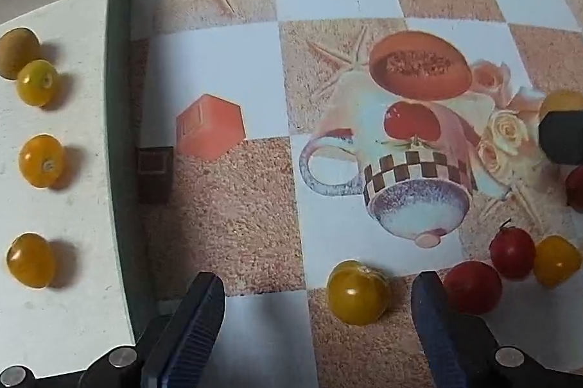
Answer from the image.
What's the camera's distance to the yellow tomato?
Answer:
13.1 centimetres.
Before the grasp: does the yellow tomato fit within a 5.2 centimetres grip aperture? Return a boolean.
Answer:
True
